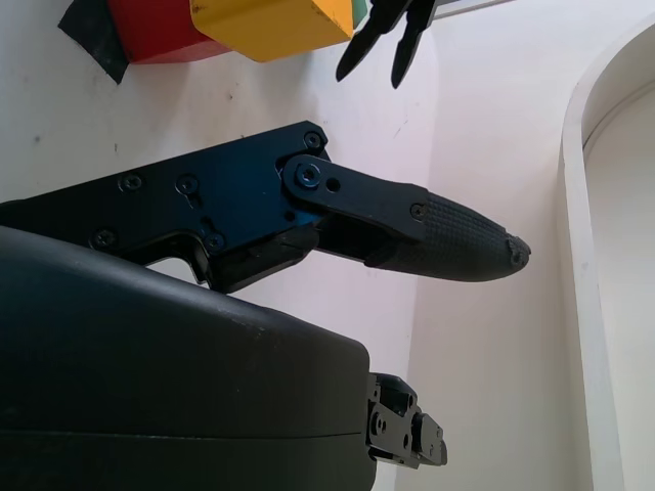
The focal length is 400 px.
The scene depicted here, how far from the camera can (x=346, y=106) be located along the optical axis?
0.387 m

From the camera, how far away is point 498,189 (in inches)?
32.67

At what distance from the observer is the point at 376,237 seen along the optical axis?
0.100m

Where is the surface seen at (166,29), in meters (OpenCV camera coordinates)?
(-0.069, -0.089, 0.163)

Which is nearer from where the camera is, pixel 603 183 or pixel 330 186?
pixel 330 186

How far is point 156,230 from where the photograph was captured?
0.255 ft

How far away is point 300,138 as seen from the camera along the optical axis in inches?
3.73

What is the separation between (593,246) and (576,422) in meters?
0.258

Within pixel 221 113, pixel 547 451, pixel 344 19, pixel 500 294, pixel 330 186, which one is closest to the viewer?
pixel 330 186

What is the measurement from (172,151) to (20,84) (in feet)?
0.222

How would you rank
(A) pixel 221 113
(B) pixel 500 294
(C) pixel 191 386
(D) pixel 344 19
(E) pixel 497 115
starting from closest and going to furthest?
(C) pixel 191 386, (D) pixel 344 19, (A) pixel 221 113, (B) pixel 500 294, (E) pixel 497 115

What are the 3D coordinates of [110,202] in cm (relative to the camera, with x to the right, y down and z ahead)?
(-4.3, -0.8, 7.5)

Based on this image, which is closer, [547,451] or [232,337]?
[232,337]

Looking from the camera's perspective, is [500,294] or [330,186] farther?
[500,294]

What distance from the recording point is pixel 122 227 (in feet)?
0.248

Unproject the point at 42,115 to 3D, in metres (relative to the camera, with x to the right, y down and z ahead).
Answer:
(-0.107, -0.048, 0.145)

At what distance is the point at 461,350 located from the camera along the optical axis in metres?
0.734

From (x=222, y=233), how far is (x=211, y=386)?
3.2 cm

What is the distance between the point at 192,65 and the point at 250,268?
6.66 inches

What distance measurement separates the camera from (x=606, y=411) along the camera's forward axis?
497 millimetres

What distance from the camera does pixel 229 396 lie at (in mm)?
64

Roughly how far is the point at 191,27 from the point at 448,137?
33.18 inches

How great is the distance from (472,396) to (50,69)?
0.726m
